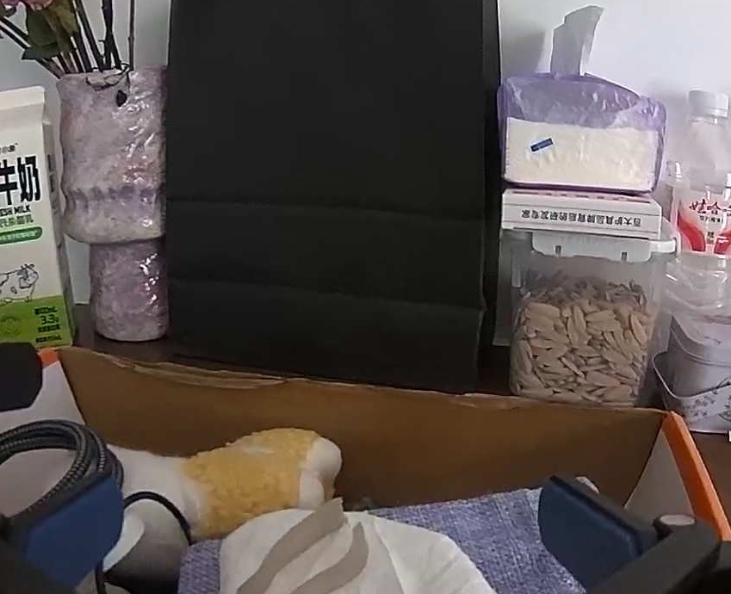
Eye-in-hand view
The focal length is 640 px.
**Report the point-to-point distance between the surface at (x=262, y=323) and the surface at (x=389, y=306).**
107 mm.

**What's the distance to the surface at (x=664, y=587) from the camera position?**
68 mm.

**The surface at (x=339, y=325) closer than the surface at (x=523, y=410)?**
Nope.

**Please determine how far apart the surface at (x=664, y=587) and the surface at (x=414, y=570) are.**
107 mm.

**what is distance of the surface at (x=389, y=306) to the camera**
458 mm.

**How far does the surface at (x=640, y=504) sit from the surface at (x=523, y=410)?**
71 mm.

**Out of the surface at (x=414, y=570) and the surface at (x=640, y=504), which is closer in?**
The surface at (x=414, y=570).

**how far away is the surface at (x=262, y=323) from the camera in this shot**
498 mm.

